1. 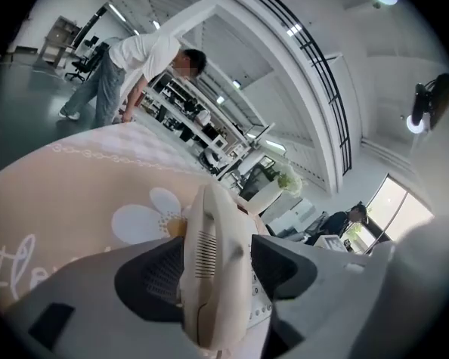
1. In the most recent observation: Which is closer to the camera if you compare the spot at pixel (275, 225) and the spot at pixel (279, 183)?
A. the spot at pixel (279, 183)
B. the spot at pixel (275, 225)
A
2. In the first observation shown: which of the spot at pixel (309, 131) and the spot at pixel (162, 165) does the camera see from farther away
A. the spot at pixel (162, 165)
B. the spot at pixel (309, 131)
B
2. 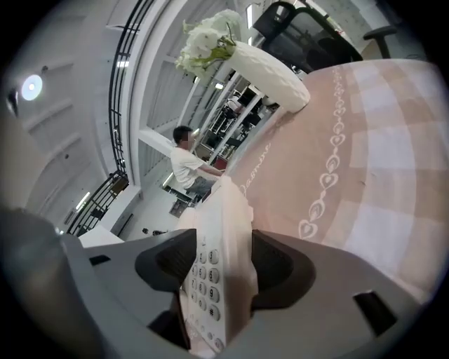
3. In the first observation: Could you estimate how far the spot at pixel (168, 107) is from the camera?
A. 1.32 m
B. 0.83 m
A
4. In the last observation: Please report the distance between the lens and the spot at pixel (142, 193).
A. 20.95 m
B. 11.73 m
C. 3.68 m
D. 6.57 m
C
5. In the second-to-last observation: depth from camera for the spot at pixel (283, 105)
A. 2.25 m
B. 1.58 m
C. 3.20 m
A
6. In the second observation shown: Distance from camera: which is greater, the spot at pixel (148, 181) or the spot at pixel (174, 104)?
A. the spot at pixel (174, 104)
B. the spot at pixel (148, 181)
B
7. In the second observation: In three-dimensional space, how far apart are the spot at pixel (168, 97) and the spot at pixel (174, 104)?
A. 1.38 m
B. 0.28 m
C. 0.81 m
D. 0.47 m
D
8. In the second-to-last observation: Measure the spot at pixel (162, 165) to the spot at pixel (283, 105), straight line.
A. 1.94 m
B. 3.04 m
B
